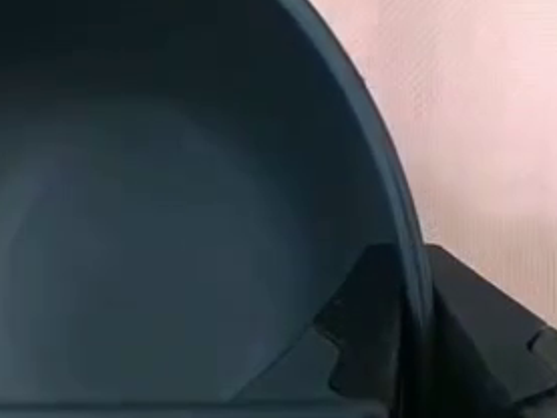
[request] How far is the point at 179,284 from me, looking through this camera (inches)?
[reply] Looks like 5.9 inches.
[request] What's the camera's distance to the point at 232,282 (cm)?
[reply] Estimated at 14.6 centimeters.
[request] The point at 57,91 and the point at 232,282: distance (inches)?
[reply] Roughly 2.2 inches.
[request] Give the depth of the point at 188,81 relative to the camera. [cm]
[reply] Looks like 13.7 centimeters.
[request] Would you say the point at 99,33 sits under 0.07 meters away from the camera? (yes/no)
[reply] no
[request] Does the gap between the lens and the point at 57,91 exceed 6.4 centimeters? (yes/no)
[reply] yes
